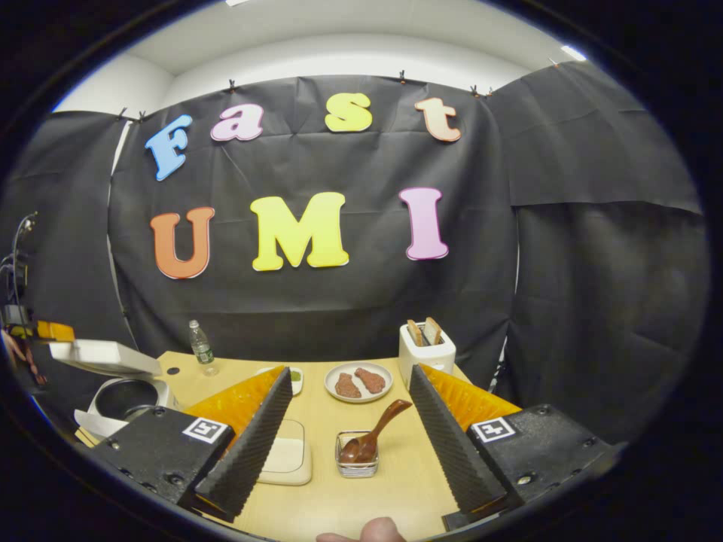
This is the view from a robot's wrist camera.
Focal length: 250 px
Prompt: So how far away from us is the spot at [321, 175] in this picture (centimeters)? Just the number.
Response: 87.4

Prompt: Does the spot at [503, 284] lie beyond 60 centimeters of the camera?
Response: Yes.

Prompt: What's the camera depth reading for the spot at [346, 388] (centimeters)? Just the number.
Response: 62.3

